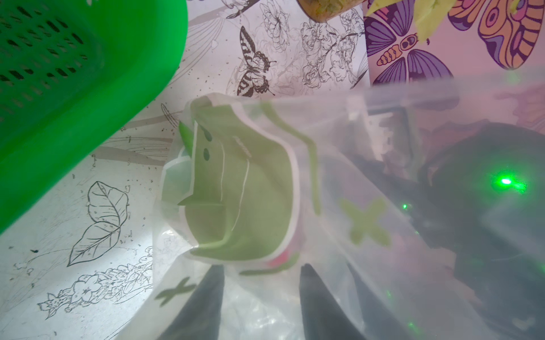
At what distance from the camera does the point at (37, 196) appear? Answer in cm. Leave out the unit. 7.9
Say whether the point at (464, 16) sits closer to the lens than the point at (253, 83) does. Answer yes or no. No.
What is the distance between the camera and the point at (313, 284)? Answer in cm. Leave out the unit. 7.9
